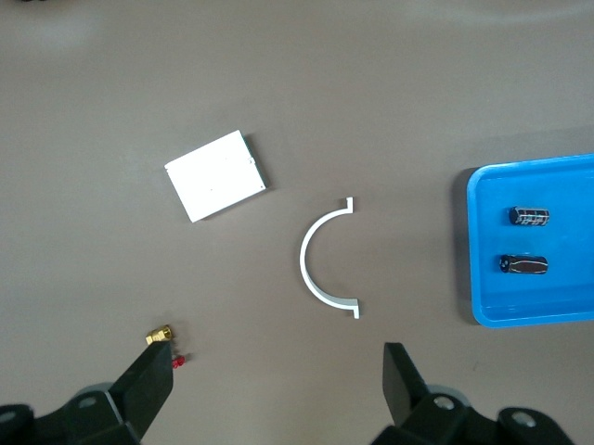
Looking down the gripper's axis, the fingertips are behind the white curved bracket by 42.3 centimetres.
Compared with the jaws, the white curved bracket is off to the right.
